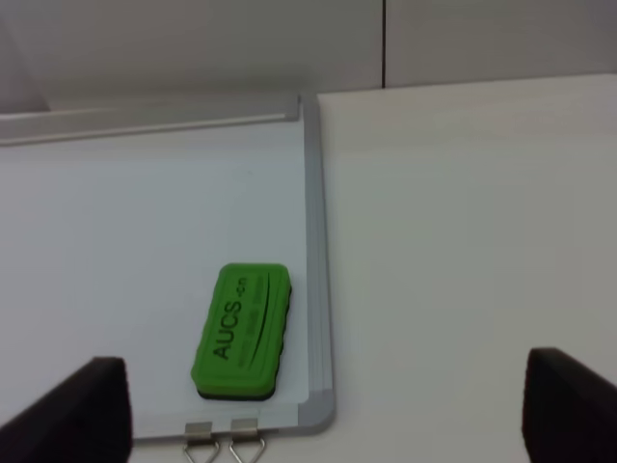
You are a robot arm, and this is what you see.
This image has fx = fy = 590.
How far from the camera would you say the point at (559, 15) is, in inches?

24 in

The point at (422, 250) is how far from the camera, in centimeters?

50 cm

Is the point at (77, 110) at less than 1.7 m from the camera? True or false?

true

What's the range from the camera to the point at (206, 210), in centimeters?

55 cm

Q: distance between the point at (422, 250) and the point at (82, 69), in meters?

0.44 m

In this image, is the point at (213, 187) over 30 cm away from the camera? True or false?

true

